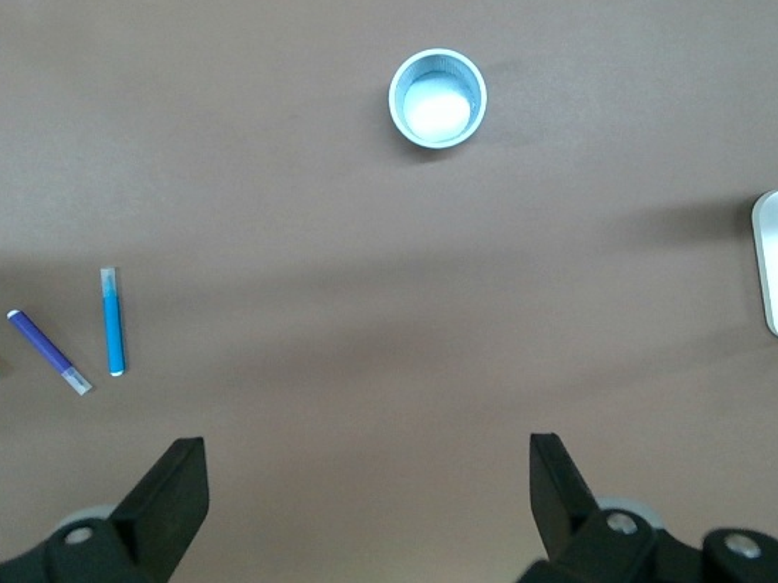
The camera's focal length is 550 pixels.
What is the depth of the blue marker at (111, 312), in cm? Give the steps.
Physical size ≈ 13.1 cm
Opposite edges: (106, 267), (118, 374)
Size in the image = √((118 - 106)² + (374 - 267)²) = 108 px
Depth = focal length · physical size / size in the image = 550 · 13.1 / 108 = 66.7 cm
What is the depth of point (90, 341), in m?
0.667
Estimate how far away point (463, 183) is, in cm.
60.8
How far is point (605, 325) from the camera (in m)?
0.618
